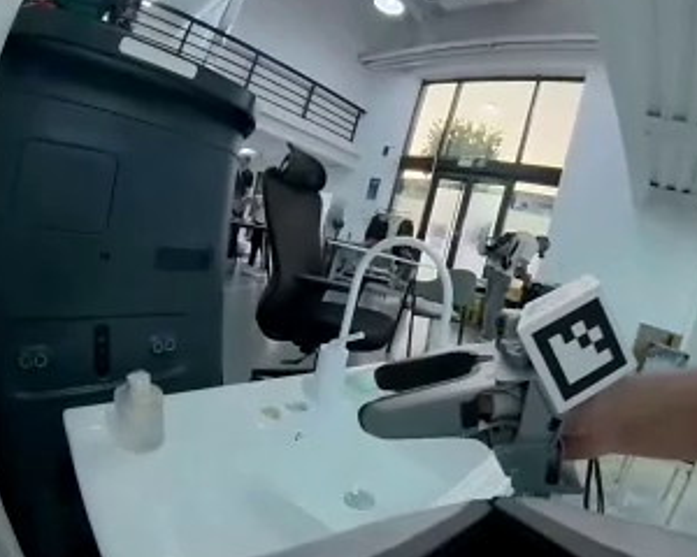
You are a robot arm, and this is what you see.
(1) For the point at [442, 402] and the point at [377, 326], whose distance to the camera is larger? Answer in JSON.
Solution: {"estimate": "point at [377, 326]"}
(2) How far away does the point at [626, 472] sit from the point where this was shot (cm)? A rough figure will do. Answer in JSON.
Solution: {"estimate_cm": 161}
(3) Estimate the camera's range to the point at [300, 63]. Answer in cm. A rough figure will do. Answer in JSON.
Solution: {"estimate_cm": 564}
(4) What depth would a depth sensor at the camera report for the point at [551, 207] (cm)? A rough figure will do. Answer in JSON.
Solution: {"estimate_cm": 446}
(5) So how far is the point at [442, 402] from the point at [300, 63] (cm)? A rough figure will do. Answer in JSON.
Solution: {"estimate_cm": 655}
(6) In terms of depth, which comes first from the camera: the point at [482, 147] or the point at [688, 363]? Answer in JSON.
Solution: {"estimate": "point at [688, 363]"}
